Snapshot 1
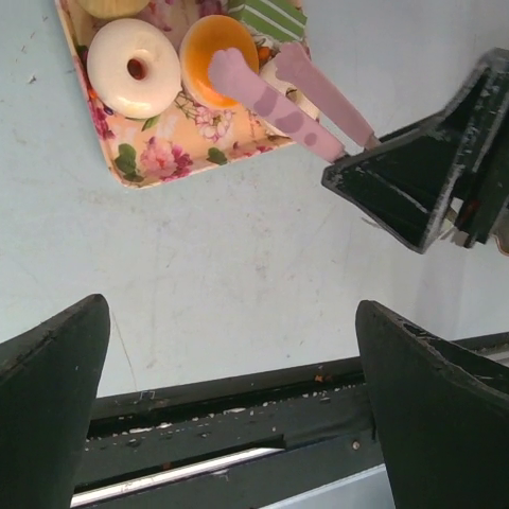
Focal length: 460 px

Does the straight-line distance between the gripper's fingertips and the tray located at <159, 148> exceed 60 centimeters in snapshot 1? no
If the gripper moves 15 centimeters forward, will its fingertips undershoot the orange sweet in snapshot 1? yes
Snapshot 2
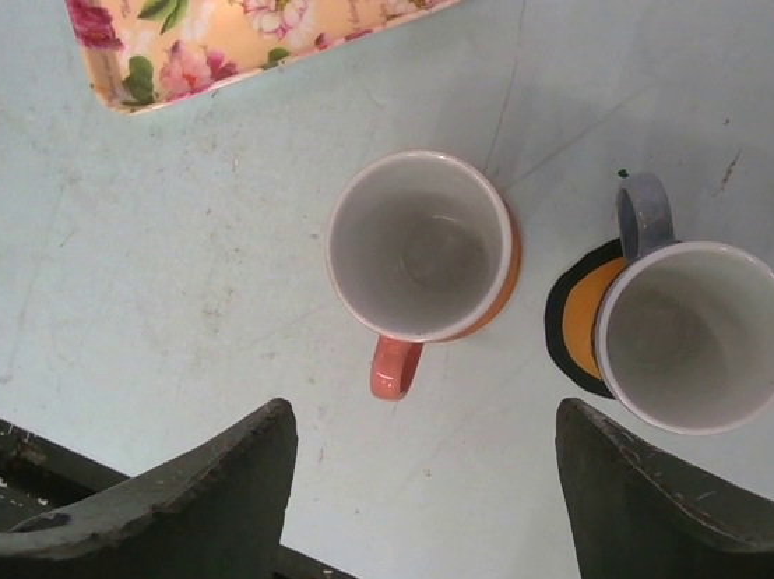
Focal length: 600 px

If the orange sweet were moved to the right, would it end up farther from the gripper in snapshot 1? no
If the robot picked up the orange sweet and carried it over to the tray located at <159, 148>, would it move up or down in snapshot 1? down
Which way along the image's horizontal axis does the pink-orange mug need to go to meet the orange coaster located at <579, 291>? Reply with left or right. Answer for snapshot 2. right
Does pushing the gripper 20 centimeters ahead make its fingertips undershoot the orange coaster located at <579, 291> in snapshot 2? no
